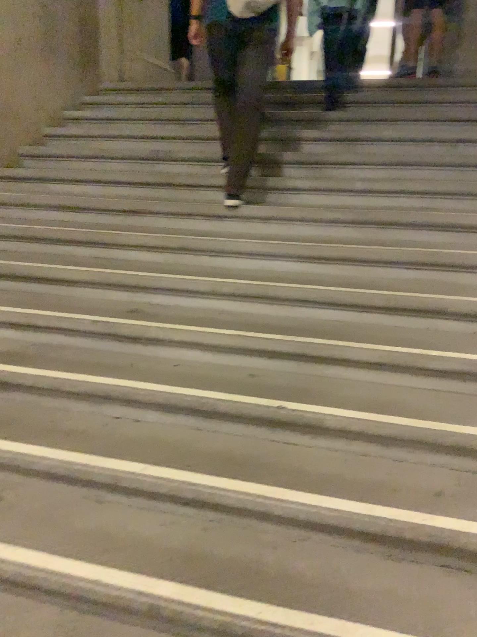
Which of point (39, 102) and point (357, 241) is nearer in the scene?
point (357, 241)

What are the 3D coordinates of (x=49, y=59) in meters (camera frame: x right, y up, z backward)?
(-1.51, 2.02, -4.23)

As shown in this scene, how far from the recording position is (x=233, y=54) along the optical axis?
2863 mm

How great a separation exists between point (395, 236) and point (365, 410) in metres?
1.16

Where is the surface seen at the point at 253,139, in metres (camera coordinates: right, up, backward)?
(0.10, 1.03, -3.15)

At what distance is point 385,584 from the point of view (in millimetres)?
1521

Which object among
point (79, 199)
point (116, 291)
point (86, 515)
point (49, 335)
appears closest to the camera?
point (86, 515)

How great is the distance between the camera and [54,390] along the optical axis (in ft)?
7.35

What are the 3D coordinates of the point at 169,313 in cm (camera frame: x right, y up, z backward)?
(-33, -1, -255)

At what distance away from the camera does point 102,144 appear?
13.6 feet

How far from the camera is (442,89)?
4.39 m

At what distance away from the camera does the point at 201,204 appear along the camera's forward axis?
10.8ft

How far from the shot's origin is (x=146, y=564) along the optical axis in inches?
62.1

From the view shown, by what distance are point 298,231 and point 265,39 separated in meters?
1.08

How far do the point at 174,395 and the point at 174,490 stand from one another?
419mm

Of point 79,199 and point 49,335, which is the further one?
point 79,199

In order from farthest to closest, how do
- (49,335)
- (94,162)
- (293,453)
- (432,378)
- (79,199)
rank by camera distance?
(94,162) > (79,199) > (49,335) > (432,378) > (293,453)

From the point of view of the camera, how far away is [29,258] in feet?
10.1

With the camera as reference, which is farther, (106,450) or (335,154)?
(335,154)

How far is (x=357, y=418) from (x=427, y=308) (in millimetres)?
737

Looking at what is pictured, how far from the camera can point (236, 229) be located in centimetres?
298

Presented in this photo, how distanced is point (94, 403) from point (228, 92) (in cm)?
186

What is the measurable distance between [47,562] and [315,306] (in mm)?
1504
